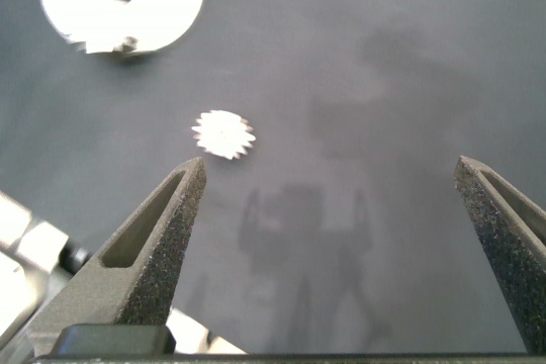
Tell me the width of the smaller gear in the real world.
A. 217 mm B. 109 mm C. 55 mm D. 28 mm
C
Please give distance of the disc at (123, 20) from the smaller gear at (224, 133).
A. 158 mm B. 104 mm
A
